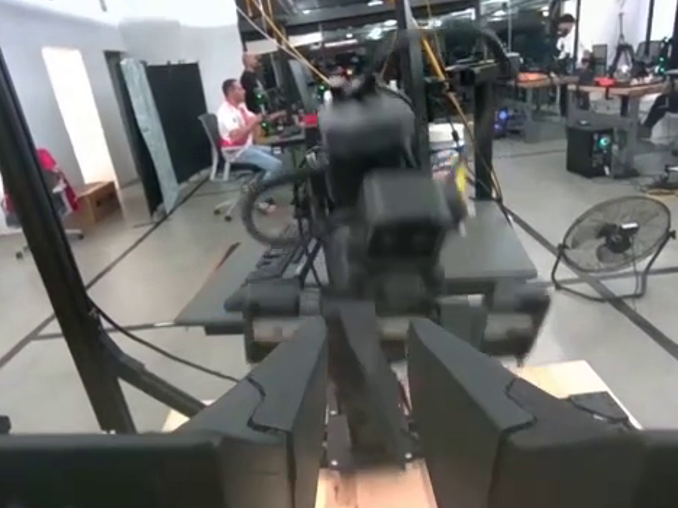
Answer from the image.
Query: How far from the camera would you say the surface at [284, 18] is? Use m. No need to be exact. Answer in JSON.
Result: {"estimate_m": 5.3}
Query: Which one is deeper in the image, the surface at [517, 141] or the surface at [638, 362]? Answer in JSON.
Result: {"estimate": "surface at [517, 141]"}
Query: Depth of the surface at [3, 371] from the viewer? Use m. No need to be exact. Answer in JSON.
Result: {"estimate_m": 2.6}
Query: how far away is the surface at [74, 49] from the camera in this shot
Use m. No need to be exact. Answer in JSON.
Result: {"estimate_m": 5.2}
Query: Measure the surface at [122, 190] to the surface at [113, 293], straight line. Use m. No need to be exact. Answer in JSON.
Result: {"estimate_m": 2.7}
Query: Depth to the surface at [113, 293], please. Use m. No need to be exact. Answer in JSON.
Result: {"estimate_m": 3.5}
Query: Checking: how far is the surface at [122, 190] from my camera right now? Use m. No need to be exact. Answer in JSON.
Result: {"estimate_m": 5.8}
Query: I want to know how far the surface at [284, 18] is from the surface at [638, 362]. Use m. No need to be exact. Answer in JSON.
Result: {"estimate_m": 4.9}
